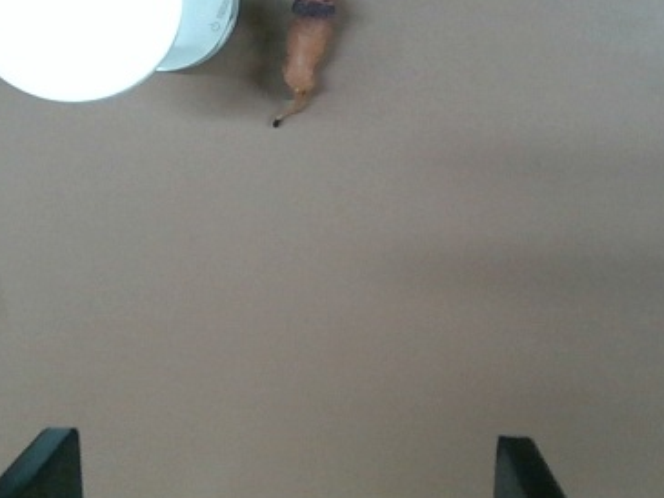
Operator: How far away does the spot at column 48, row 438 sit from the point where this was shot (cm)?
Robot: 14.4cm
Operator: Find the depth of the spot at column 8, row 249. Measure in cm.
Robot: 62.6cm
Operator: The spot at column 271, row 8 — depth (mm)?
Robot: 574mm
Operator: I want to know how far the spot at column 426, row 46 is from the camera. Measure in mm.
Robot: 581mm
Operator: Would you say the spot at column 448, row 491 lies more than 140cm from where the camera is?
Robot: no
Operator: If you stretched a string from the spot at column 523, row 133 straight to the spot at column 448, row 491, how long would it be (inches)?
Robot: 13.5in
